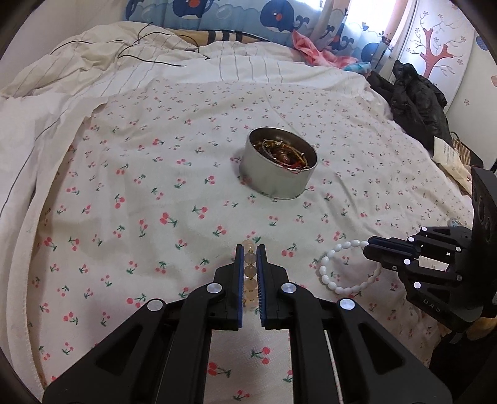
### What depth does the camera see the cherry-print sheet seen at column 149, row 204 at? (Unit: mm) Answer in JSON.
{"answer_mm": 181}

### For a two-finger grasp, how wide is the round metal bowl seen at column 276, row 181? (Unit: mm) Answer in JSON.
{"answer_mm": 85}

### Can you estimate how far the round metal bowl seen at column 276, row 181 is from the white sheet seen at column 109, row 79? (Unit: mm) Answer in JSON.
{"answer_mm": 600}

